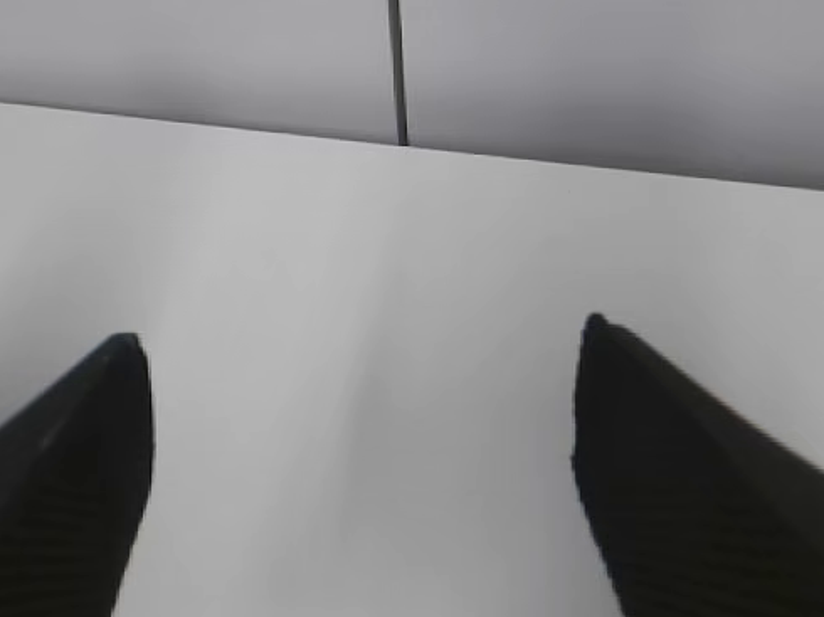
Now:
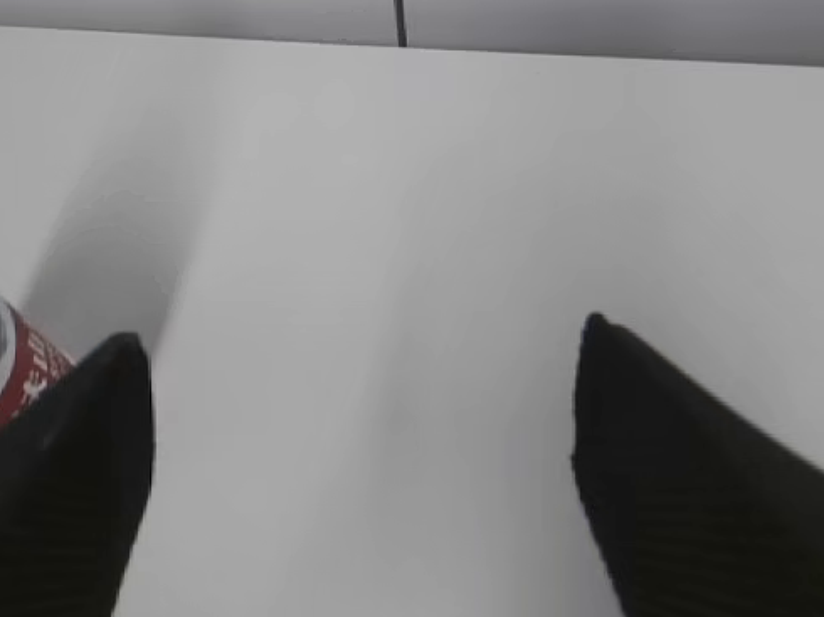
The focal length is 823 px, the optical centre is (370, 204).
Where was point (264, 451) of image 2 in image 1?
out of view
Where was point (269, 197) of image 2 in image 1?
[225, 345]
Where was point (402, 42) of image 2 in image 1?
[403, 140]
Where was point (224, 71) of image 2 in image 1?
[183, 170]
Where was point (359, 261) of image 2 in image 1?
[332, 444]
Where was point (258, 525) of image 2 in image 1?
out of view
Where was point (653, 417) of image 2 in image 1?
on the gripper
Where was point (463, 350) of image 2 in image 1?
[464, 590]
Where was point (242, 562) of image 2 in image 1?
out of view
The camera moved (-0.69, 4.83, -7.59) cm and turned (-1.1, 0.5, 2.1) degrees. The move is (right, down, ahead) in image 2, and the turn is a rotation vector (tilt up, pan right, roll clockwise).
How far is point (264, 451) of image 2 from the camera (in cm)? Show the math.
In image 1: out of view, so can't triangulate
Depth ≈ 30.1 cm
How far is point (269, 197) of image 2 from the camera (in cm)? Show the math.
In image 1: (225, 345)
Lens distortion: small
With the camera's turn undone = (225, 345) rotated by (1.1, -0.5, -2.1) degrees = (223, 334)
Shift in y = 334 − 197 = 137 px
Pixels from centre = 334 − 204 = 130 px
Depth = (focal length × move down − pixels from centre × move ahead) ÷ shift = (823 × 4.83 − 130 × (-7.59)) ÷ 137 = (3975.09 − (-986.7)) ÷ 137 = 4961.79 ÷ 137 = 36.2 cm
